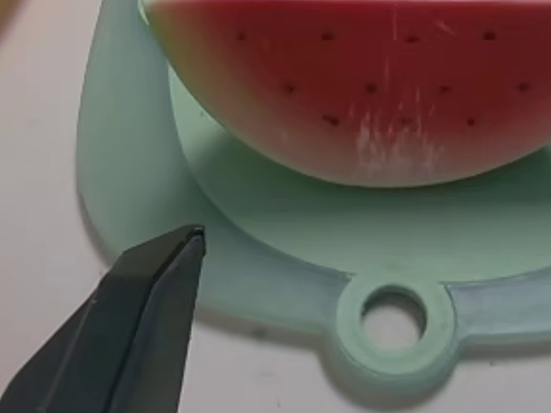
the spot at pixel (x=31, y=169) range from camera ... 10 inches
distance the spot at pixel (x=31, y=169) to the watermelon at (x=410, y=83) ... 5 inches
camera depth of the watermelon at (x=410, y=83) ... 8 inches
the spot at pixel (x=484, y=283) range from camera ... 9 inches
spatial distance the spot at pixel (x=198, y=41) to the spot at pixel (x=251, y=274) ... 3 inches
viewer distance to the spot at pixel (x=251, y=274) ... 9 inches
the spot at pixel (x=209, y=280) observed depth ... 9 inches
